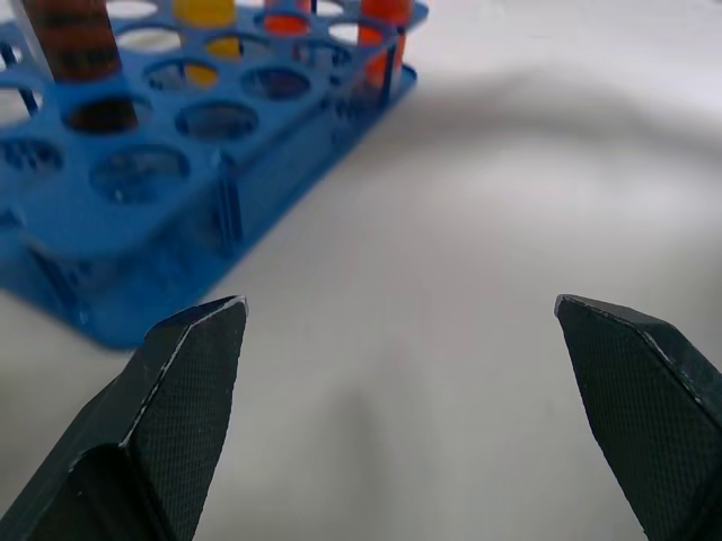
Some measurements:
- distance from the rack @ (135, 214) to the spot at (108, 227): 0.8 centimetres
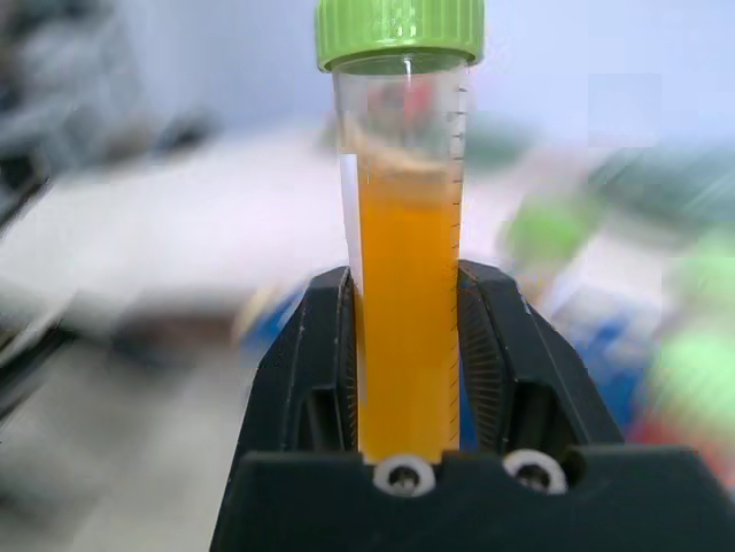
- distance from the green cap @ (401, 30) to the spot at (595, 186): 45.4 centimetres
